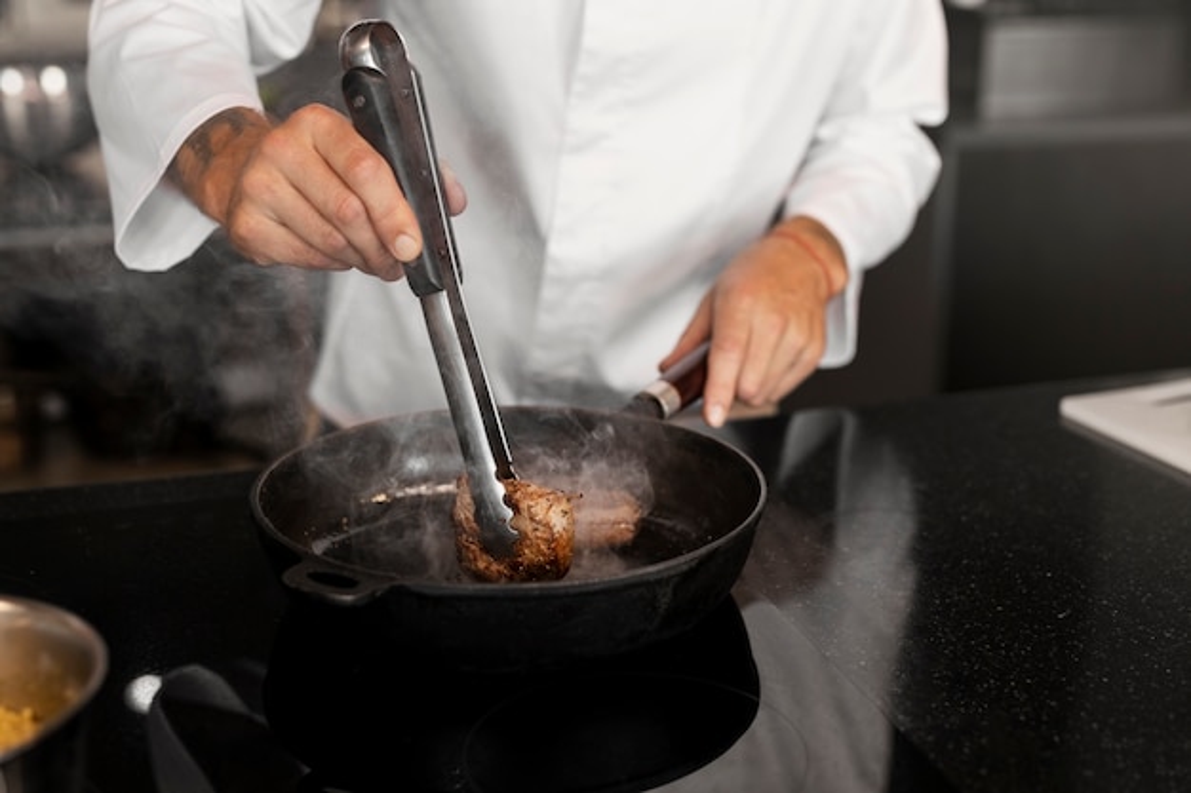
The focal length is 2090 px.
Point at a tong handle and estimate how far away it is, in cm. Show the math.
Location: (406, 154)
Opposite edges: (373, 48), (444, 288)
Size in the image = sqrt((444 - 373)^2 + (288 - 48)^2) = 250 px
Physical size ≈ 13.0 cm
Distance from the camera = focal length * physical size / size in the image = 2090 * 13.0 / 250 = 108.7 cm
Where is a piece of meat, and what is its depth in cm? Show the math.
Location: (529, 523)
Opposite edges: (455, 537), (573, 531)
Size in the image = sqrt((573 - 455)^2 + (537 - 531)^2) = 118 px
Physical size ≈ 6.2 cm
Distance from the camera = focal length * physical size / size in the image = 2090 * 6.2 / 118 = 109.8 cm
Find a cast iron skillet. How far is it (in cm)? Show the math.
Location: (415, 575)
Opposite edges: (259, 525), (750, 537)
Size in the image = sqrt((750 - 259)^2 + (537 - 525)^2) = 491 px
Physical size ≈ 27.1 cm
Distance from the camera = focal length * physical size / size in the image = 2090 * 27.1 / 491 = 115.4 cm
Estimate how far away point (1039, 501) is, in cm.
128.9
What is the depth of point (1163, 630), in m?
1.110
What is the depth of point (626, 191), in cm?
145.9
